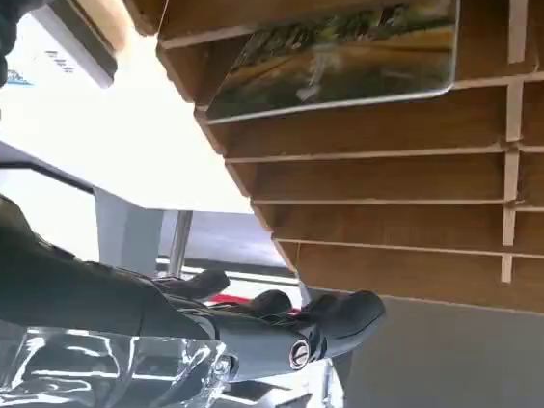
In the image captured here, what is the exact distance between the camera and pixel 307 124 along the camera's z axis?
0.485 ft

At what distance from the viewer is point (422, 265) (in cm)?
18.1

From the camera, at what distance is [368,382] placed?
316 millimetres

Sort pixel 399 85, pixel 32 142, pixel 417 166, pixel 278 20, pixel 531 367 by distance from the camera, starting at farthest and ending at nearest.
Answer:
pixel 32 142 > pixel 531 367 > pixel 417 166 > pixel 278 20 > pixel 399 85

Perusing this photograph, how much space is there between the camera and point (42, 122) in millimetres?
412

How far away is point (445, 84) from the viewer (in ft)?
0.228

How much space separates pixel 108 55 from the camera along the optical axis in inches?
10.46

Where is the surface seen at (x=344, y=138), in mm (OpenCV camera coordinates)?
(24, -22, 139)

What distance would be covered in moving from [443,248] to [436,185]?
0.094 feet

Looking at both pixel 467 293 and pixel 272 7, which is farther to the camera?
pixel 467 293

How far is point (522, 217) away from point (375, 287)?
6.8cm

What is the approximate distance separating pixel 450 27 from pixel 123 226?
5.020ft

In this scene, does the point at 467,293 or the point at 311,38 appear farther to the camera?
the point at 467,293

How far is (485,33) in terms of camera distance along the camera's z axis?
0.104 meters

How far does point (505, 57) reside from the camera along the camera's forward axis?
0.322ft

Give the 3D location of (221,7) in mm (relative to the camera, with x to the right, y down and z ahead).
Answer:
(-14, -55, 116)

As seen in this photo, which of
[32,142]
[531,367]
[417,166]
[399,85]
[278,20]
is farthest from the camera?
[32,142]

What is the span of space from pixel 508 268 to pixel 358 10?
0.110 meters

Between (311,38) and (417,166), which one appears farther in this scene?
(417,166)

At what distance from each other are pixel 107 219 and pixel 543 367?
1469 millimetres

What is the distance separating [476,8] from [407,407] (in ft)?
0.926

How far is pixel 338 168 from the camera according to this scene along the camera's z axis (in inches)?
6.36

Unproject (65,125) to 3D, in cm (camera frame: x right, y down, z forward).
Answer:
(-20.4, -7.7, 41.1)
